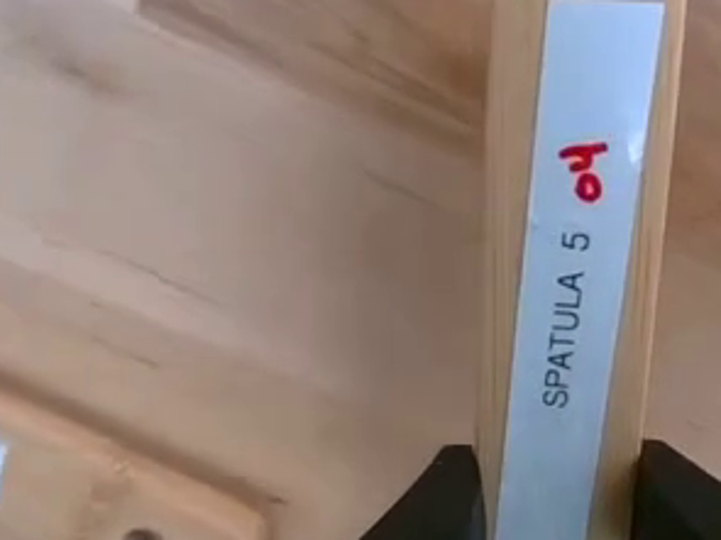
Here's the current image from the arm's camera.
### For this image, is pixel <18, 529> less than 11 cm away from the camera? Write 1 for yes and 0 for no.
0

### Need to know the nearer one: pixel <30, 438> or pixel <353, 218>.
Pixel <353, 218>.

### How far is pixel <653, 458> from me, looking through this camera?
9.2 cm.

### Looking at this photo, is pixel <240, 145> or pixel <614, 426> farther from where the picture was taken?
Pixel <240, 145>.

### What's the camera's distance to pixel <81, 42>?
13.3 cm.

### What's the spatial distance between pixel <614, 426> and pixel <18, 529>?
11.9 cm.

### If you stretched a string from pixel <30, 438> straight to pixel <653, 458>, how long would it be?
11.2 cm.

